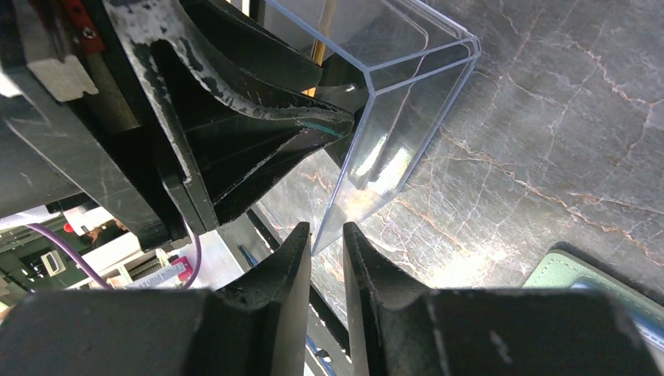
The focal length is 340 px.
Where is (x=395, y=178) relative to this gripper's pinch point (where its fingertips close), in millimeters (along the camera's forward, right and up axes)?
(30, 36, 23)

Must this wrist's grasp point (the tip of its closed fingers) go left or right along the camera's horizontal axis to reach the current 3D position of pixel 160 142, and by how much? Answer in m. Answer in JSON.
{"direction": "left", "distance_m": 0.047}

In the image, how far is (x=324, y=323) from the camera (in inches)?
12.99

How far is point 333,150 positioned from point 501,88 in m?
0.10

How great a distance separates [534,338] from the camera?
0.03 metres

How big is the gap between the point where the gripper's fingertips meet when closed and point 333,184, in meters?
0.08

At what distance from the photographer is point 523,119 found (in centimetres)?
12.1

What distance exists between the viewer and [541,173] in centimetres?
12.4

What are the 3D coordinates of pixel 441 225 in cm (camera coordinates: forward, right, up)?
(17.0, 5.6, -1.8)

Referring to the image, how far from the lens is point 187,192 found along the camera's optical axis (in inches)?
4.11

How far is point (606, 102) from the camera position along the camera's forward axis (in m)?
0.10

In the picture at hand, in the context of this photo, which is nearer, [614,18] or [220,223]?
[614,18]

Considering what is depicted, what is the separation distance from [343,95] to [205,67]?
10.9cm

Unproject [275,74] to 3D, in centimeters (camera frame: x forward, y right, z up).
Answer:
(15.5, -2.5, 5.3)

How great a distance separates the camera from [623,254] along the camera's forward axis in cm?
11.5

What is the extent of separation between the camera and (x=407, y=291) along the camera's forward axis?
0.244ft

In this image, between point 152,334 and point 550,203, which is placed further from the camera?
point 550,203

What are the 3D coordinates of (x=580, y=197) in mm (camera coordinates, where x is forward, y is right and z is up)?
(118, 88, -3)

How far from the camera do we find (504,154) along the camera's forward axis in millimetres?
132

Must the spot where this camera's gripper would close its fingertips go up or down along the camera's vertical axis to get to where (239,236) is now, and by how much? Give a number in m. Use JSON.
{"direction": "down", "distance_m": 0.040}

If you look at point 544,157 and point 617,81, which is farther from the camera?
point 544,157

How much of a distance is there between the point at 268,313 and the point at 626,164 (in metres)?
0.12

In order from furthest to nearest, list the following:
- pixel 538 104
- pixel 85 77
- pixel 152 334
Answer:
pixel 538 104 → pixel 85 77 → pixel 152 334

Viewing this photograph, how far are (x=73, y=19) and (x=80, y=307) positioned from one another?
6.1 centimetres

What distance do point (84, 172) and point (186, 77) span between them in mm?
33

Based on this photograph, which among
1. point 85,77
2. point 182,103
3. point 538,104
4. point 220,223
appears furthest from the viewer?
point 220,223

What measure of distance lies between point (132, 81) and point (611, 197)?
14.6cm
